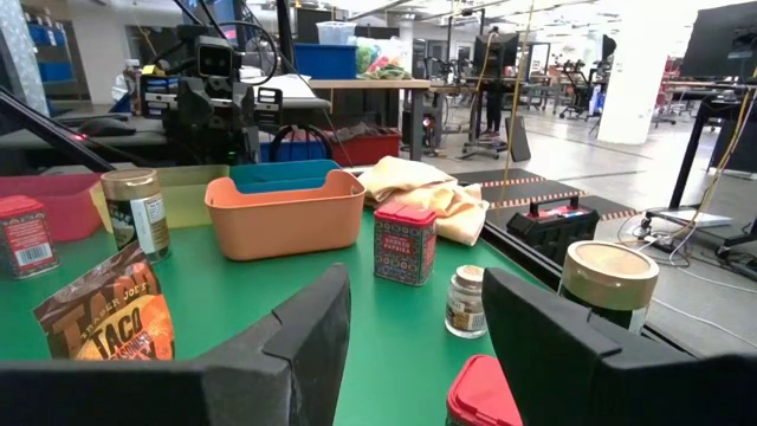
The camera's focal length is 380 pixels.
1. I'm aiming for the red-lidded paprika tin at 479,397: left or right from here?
right
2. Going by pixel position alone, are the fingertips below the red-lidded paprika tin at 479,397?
no
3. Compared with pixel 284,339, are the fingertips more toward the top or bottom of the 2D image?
top
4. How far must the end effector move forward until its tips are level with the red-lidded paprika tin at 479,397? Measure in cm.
approx. 7.5 centimeters
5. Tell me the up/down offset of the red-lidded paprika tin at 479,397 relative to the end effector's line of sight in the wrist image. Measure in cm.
down: 12.2 centimeters
